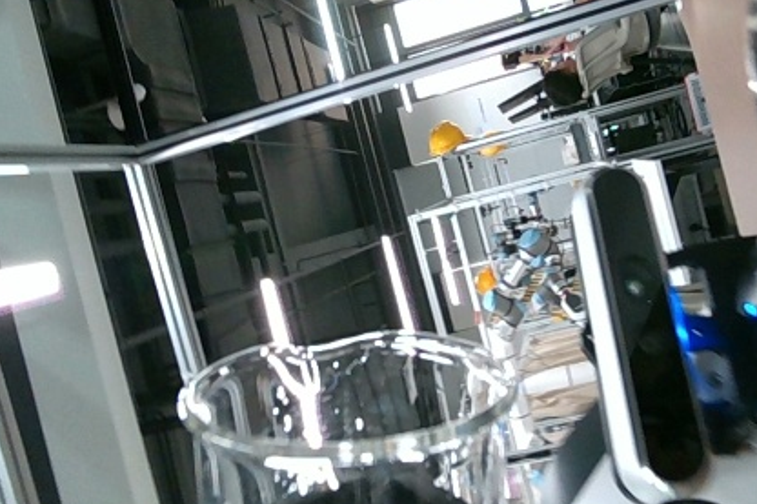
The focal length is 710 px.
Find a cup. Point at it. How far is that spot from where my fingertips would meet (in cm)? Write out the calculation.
Where the fingertips would meet: at (385, 466), depth ≈ 16.4 cm
Cup: at (352, 453), depth ≈ 9.2 cm
Ahead = object depth − fingertip depth = 9.2 − 16.4 = -7.2 cm
Right of the fingertips ≈ 0.0 cm
Down from the fingertips ≈ -2.8 cm
Total distance = √(ahead² + right² + down²) = √((-7.2)² + 0.0² + (-2.8)²) = 7.7 cm
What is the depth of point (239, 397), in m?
0.117
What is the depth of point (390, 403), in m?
0.129
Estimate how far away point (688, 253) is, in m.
0.236
